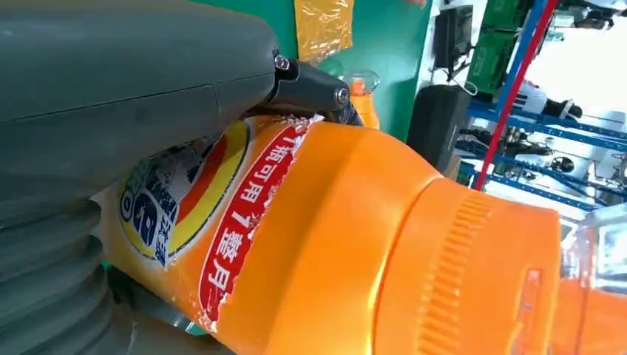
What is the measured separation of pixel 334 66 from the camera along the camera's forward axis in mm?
431

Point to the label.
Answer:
[221,214]

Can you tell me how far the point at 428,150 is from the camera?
2.451 feet
